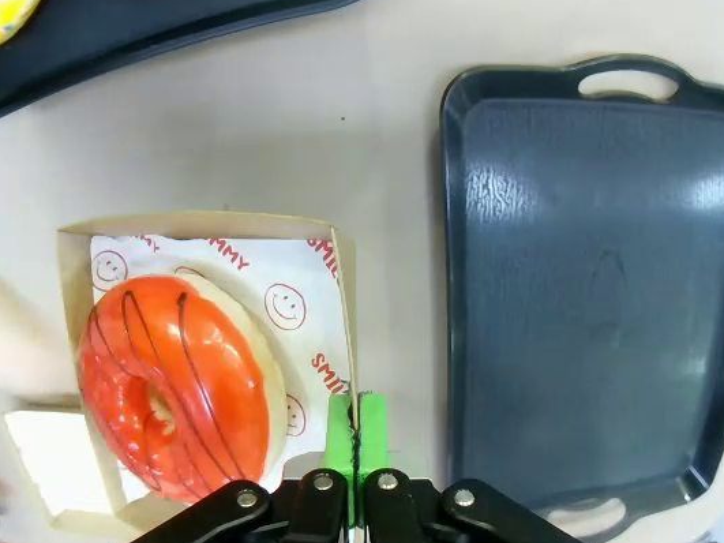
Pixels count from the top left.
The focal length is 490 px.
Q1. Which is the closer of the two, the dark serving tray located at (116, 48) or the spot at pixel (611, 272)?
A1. dark serving tray located at (116, 48)

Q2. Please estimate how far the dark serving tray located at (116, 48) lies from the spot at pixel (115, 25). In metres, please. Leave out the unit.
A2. 0.018

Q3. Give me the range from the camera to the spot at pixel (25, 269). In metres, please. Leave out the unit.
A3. 0.341

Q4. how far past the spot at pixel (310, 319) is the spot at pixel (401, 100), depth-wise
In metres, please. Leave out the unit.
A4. 0.154

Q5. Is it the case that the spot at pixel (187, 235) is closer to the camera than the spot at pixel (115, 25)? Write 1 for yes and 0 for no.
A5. 1

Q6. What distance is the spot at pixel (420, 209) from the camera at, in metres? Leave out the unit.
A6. 0.335

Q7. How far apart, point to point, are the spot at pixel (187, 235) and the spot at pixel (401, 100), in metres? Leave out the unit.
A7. 0.201

